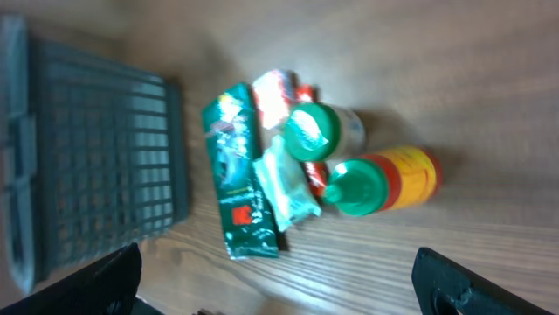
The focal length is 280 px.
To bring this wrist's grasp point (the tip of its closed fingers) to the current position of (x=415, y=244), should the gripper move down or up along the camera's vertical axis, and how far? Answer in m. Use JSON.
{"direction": "down", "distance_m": 0.063}

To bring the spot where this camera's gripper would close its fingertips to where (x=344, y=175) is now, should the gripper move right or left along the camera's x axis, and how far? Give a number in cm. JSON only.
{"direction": "right", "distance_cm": 5.7}

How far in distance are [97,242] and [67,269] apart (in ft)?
0.18

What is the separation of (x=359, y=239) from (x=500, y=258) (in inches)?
5.60

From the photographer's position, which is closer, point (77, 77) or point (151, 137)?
point (77, 77)

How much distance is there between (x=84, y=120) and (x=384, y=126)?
1.594 feet

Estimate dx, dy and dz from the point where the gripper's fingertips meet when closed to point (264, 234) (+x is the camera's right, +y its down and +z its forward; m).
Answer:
(-0.020, 0.088, 0.354)

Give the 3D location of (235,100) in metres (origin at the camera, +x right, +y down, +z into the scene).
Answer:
(-0.070, -0.096, 0.483)

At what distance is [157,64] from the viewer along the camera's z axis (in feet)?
2.32

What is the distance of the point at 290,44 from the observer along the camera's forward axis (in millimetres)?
428

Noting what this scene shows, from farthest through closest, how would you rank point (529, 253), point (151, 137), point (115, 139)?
1. point (151, 137)
2. point (115, 139)
3. point (529, 253)

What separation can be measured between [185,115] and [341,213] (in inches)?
16.30

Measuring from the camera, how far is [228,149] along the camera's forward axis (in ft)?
1.63

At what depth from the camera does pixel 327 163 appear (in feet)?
1.27

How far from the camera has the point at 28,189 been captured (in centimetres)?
41.2

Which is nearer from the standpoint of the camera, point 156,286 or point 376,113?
point 376,113

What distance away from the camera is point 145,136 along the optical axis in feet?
1.87

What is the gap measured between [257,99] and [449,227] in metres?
0.30

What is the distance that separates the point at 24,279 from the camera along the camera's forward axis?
42.0 centimetres

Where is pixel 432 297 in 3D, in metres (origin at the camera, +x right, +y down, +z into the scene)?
(0.046, 0.042, 0.083)

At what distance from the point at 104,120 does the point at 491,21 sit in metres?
0.58

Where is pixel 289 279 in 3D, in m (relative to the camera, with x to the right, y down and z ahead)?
(0.020, 0.190, 0.438)

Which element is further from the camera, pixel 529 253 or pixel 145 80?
pixel 145 80

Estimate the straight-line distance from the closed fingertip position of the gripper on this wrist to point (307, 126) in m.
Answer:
0.22

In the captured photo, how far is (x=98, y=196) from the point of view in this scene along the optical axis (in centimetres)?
49.1

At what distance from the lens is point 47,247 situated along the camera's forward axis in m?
0.43

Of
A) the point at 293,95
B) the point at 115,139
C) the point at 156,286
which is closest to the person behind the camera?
the point at 293,95
